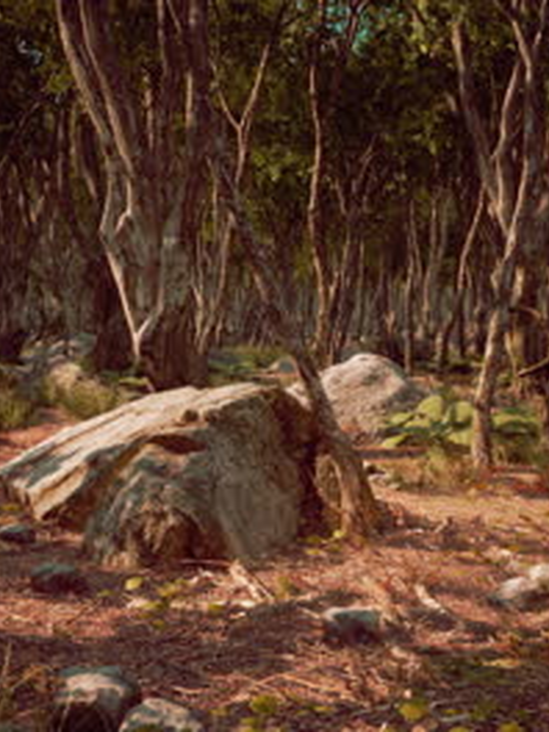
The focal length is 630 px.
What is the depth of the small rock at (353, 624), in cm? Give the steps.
Opposite edges: (322, 624), (385, 624)
True size ≈ 28.7 cm
Size in the image = 385 − 322 = 63 px
Distance from the camera = focal length × true size / size in the image = 630 × 28.7 / 63 = 287.0 cm
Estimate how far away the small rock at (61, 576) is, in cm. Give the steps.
Opposite edges: (28, 579), (86, 579)
True size ≈ 30.4 cm
Size in the image = 86 − 28 = 58 px
Distance from the camera = focal length × true size / size in the image = 630 × 30.4 / 58 = 330.2 cm
